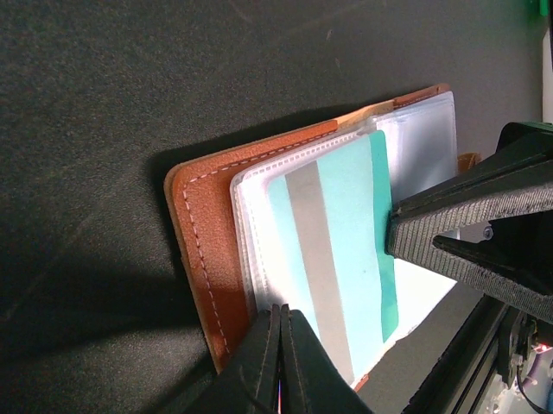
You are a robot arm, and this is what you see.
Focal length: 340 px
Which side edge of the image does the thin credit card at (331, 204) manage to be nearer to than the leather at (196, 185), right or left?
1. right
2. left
1
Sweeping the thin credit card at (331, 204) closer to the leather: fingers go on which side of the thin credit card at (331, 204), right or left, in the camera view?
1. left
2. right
2
